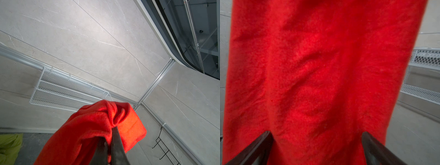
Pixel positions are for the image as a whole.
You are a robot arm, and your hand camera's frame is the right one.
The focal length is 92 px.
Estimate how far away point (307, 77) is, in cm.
7.2
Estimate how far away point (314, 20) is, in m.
0.065
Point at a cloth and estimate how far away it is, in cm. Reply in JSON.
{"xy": [319, 64], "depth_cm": 7.2}
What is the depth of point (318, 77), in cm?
7.4
